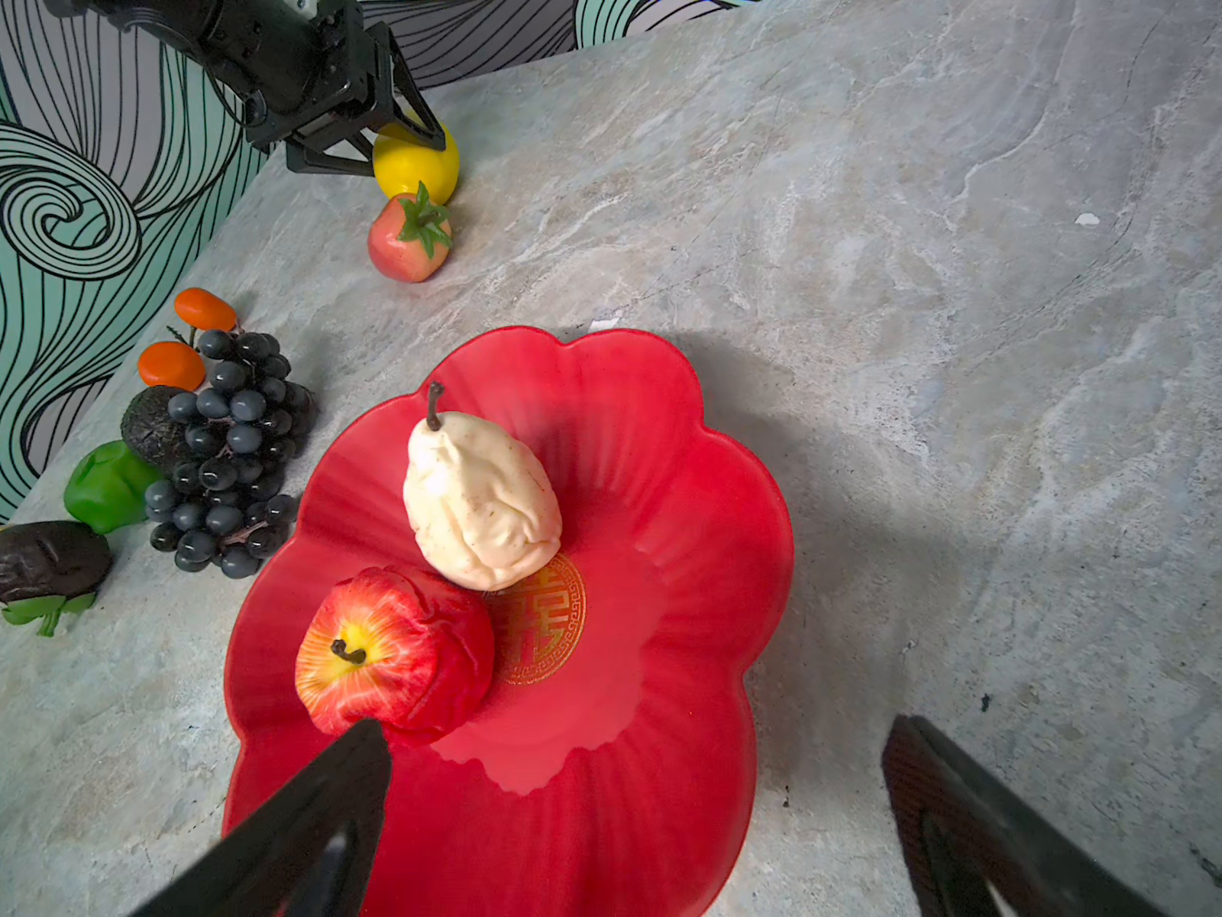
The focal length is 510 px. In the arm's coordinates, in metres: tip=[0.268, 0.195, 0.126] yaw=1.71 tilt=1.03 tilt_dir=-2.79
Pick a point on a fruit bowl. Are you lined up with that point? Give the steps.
Fruit bowl: pixel (580, 804)
Where the gripper would land if lowered vertically: (713, 760)
Gap right in the picture ~ -0.057 m
Gap up in the picture ~ -0.013 m
Picture right, in the arm's axes = (cos(yaw), sin(yaw)) = (cos(1.71), sin(1.71)) = (-0.139, 0.990)
Picture up, in the arm's axes = (-sin(yaw), cos(yaw)) = (-0.990, -0.139)
Move = gap right * picture right + gap up * picture up = -0.057 * (-0.139, 0.990) + (-0.013) * (-0.990, -0.139) = (0.021, -0.055) m
Target = tip + move = (0.268, 0.195) + (0.021, -0.055) = (0.289, 0.140) m
Distance to move = sqrt(0.021**2 + (-0.055)**2) = 0.059 m
Lined up (within 0.02 m)? 0.059 >= 0.02, so no
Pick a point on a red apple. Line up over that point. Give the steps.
Red apple: pixel (397, 647)
Where the gripper would land if lowered vertically: (713, 760)
Gap right in the picture ~ -0.115 m
Gap up in the picture ~ 0.034 m
Picture right, in the arm's axes = (cos(yaw), sin(yaw)) = (cos(1.71), sin(1.71)) = (-0.139, 0.990)
Picture up, in the arm's axes = (-sin(yaw), cos(yaw)) = (-0.990, -0.139)
Move = gap right * picture right + gap up * picture up = -0.115 * (-0.139, 0.990) + 0.034 * (-0.990, -0.139) = (-0.018, -0.119) m
Target = tip + move = (0.268, 0.195) + (-0.018, -0.119) = (0.250, 0.076) m
Distance to move = sqrt((-0.018)**2 + (-0.119)**2) = 0.120 m
Lined up already (within 0.02 m)? 0.120 >= 0.02, so no
